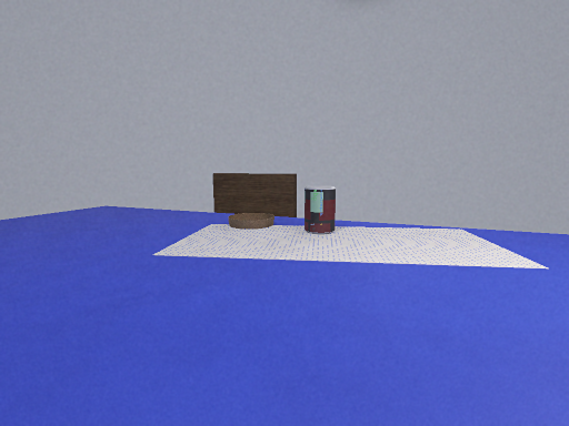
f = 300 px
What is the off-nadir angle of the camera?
approx. 81 deg
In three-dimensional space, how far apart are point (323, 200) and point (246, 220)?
approx. 277mm
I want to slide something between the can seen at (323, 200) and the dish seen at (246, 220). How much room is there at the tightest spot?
approx. 98mm
